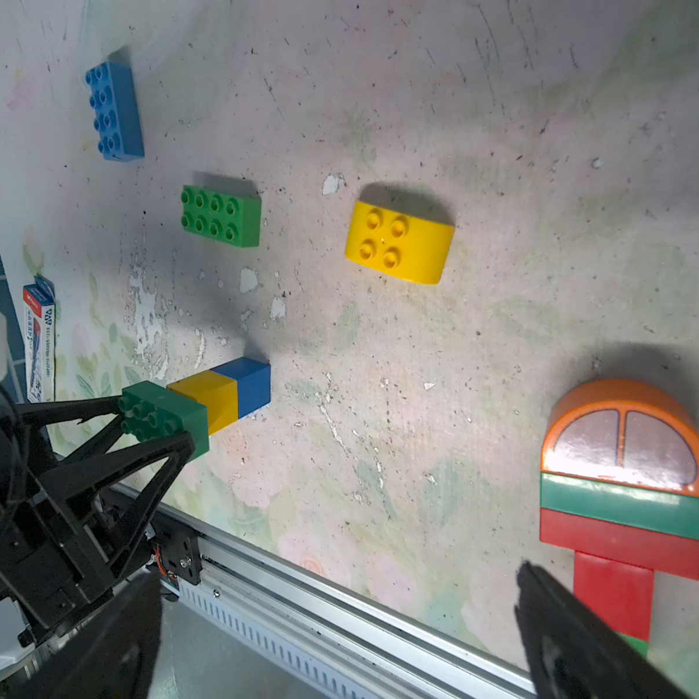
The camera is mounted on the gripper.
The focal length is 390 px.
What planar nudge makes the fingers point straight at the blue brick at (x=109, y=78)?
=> Move 0.185 m to the left and 0.137 m up to align with the blue brick at (x=109, y=78).
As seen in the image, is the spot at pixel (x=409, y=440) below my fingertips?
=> No.
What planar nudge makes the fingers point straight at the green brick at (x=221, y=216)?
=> Move 0.081 m to the left and 0.047 m up to align with the green brick at (x=221, y=216).
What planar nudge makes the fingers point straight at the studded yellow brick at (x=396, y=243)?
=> Move 0.036 m to the right and 0.044 m up to align with the studded yellow brick at (x=396, y=243).
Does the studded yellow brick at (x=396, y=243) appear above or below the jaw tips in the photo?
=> In the photo, the studded yellow brick at (x=396, y=243) is above the jaw tips.
